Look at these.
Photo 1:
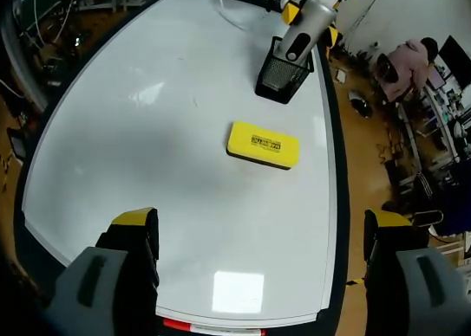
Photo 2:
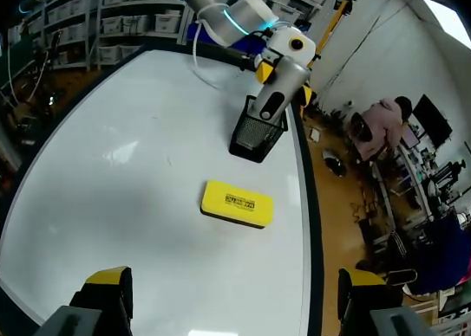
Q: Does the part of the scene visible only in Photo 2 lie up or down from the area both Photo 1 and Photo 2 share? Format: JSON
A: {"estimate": "up"}
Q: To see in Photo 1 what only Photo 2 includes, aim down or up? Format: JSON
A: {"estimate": "up"}
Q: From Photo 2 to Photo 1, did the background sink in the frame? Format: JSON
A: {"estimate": "no"}
